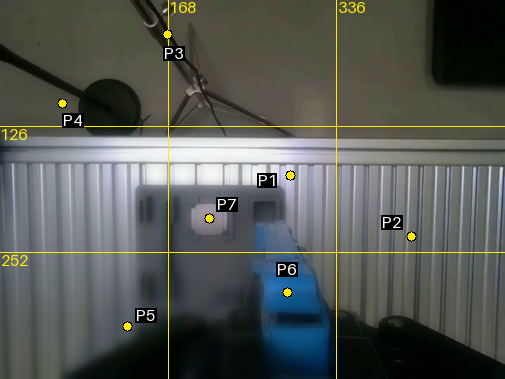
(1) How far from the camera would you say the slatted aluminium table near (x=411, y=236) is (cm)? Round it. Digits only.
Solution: 45
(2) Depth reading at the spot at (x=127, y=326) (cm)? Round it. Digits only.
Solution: 44
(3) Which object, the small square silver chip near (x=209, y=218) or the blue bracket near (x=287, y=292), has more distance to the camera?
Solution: small square silver chip
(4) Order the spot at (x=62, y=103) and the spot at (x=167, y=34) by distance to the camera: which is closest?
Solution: spot at (x=167, y=34)
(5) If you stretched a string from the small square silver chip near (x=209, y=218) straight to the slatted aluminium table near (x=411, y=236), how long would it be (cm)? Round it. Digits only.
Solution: 29
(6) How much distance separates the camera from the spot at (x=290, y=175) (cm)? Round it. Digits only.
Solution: 45
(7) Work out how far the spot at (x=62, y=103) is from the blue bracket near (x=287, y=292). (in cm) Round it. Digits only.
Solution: 139
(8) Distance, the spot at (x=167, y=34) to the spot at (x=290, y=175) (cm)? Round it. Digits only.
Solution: 33
